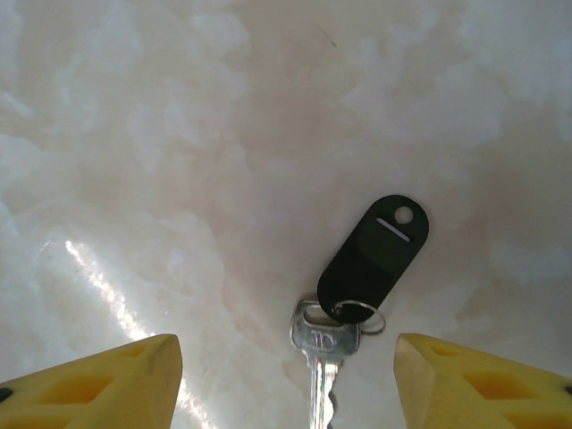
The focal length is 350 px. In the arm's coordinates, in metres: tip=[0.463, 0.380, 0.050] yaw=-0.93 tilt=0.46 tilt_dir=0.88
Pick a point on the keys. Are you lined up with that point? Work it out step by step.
Keys: at (323, 342)
Spot straight below the gripper: (298, 315)
Error right in the image ≈ 0.009 m
Error up in the image ≈ -0.010 m
Image right, in the arm's axes = (cos(yaw), sin(yaw)) = (cos(-0.93), sin(-0.93)) = (0.598, -0.802)
Image up, in the arm's axes = (-sin(yaw), cos(yaw)) = (0.802, 0.598)
Move = error right × image right + error up × image up = 0.009 × (0.598, -0.802) + (-0.010) × (0.802, 0.598) = (-0.003, -0.013) m
Goal = tip + move = (0.463, 0.380) + (-0.003, -0.013) = (0.460, 0.367) m
Distance to move = √((-0.003)² + (-0.013)²) = 0.013 m
Lined up (within 0.02 m)? 0.013 < 0.02, so yes
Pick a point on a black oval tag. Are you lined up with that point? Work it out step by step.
Black oval tag: at (374, 259)
Spot straight below the gripper: (298, 315)
Error right in the image ≈ 0.026 m
Error up in the image ≈ 0.021 m
Image right, in the arm's axes = (cos(yaw), sin(yaw)) = (cos(-0.93), sin(-0.93)) = (0.598, -0.802)
Image up, in the arm's axes = (-sin(yaw), cos(yaw)) = (0.802, 0.598)
Move = error right × image right + error up × image up = 0.026 × (0.598, -0.802) + 0.021 × (0.802, 0.598) = (0.032, -0.008) m
Goal = tip + move = (0.463, 0.380) + (0.032, -0.008) = (0.495, 0.372) m
Distance to move = √(0.032² + (-0.008)²) = 0.033 m
Lined up (within 0.02 m)? 0.033 ≥ 0.02, so no
